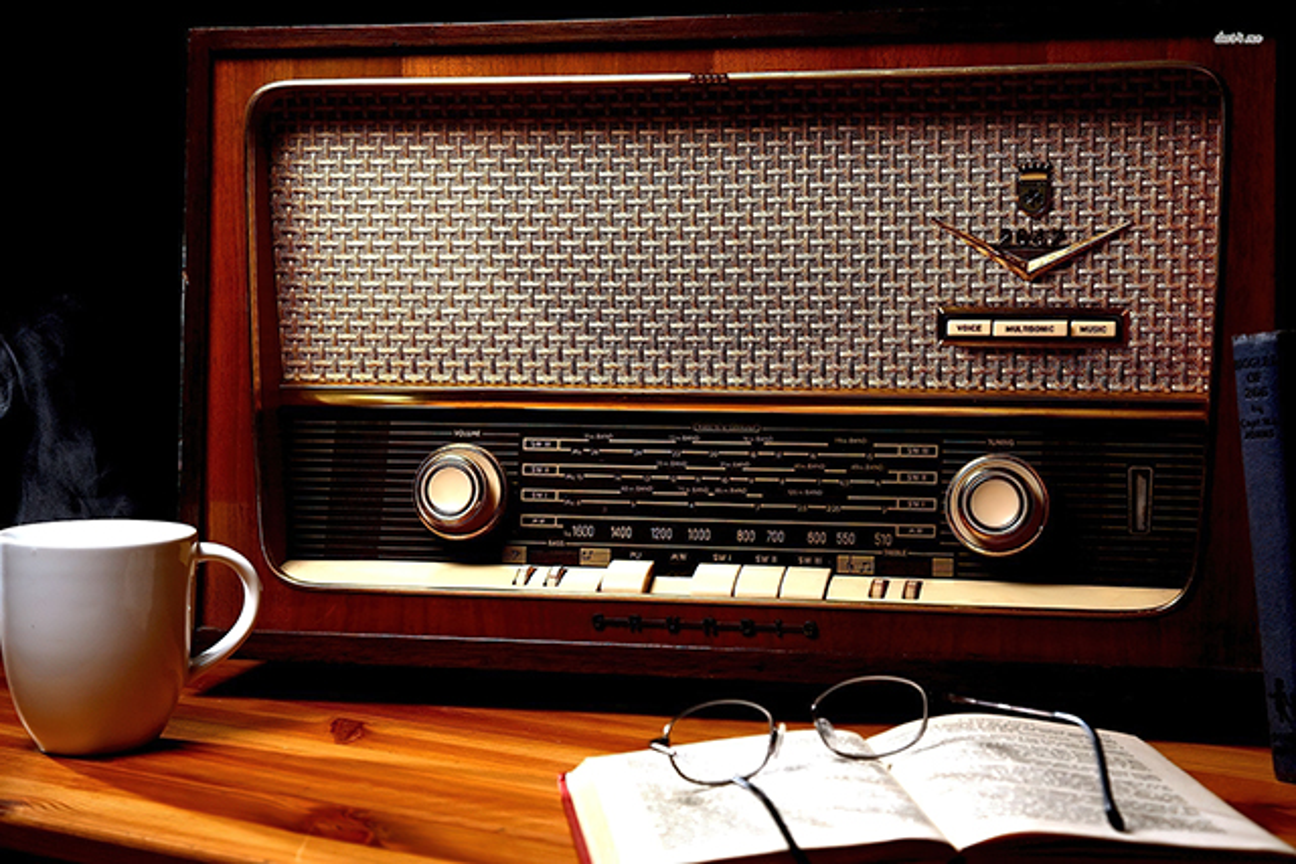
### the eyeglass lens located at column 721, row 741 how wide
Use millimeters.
53 millimeters

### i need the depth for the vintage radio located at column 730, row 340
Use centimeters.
102.0 centimeters

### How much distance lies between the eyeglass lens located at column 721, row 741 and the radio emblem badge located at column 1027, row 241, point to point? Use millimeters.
320 millimeters

